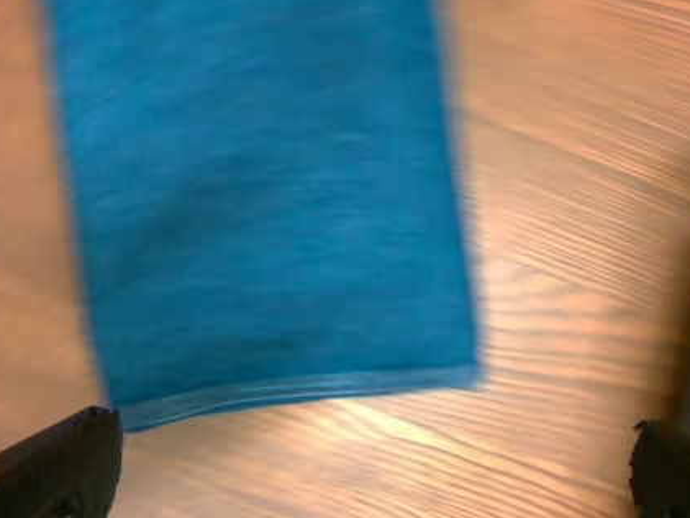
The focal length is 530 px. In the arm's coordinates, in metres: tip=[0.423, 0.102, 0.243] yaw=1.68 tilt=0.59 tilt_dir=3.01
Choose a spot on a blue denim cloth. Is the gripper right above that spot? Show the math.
Blue denim cloth: pixel (249, 79)
Going straight down, the gripper lands at: (313, 354)
Offset right in the picture ≈ -0.039 m
Offset up in the picture ≈ 0.151 m
Picture right, in the arm's axes = (cos(yaw), sin(yaw)) = (cos(1.68), sin(1.68)) = (-0.109, 0.994)
Picture up, in the arm's axes = (-sin(yaw), cos(yaw)) = (-0.994, -0.109)
Move = offset right × picture right + offset up × picture up = -0.039 × (-0.109, 0.994) + 0.151 × (-0.994, -0.109) = (-0.146, -0.055) m
Target = tip + move = (0.423, 0.102) + (-0.146, -0.055) = (0.277, 0.047) m
Distance to move = √((-0.146)² + (-0.055)²) = 0.156 m
Lined up (within 0.02 m)? 0.156 ≥ 0.02, so no
